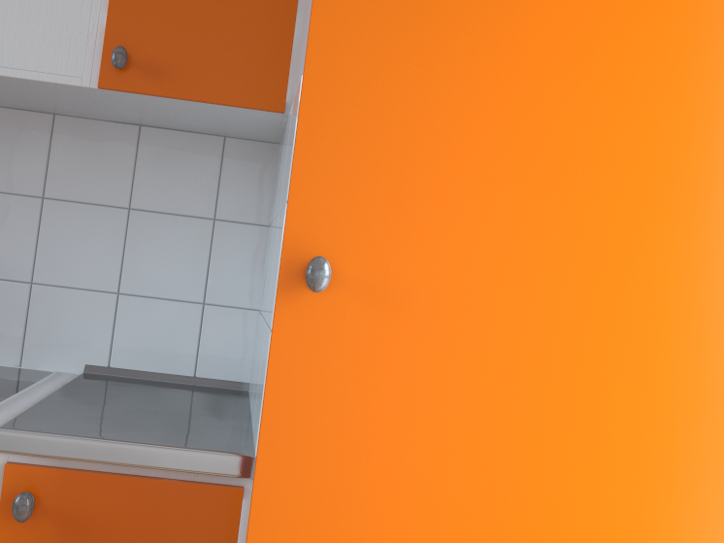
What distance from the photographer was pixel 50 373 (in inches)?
68.9

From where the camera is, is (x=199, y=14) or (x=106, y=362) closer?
(x=199, y=14)

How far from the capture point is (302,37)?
4.89ft

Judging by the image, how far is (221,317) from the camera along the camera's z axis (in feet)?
6.15

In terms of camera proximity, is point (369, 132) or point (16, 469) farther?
point (16, 469)

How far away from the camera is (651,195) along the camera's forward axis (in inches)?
39.2

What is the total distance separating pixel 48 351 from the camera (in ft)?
5.97

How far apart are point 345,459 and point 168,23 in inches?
35.6

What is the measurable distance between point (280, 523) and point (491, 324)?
0.32 meters

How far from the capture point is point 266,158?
6.19ft

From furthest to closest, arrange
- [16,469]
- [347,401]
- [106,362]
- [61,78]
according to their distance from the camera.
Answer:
[106,362] → [61,78] → [16,469] → [347,401]

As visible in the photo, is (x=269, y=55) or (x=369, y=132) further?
(x=269, y=55)

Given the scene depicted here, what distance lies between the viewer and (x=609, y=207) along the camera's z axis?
993 millimetres

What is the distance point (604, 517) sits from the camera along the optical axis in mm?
990

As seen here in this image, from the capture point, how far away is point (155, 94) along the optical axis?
59.1 inches

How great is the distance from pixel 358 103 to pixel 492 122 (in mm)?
154

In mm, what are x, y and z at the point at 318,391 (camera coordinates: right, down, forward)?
(-49, 135, 971)

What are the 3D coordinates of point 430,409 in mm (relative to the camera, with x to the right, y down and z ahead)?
(76, 154, 979)

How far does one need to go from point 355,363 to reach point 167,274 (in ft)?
3.22

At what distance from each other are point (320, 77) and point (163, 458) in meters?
0.58

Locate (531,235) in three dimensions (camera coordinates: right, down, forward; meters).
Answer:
(0.19, -0.04, 0.99)

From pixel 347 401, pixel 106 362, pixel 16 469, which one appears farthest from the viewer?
pixel 106 362

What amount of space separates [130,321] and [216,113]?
523 millimetres
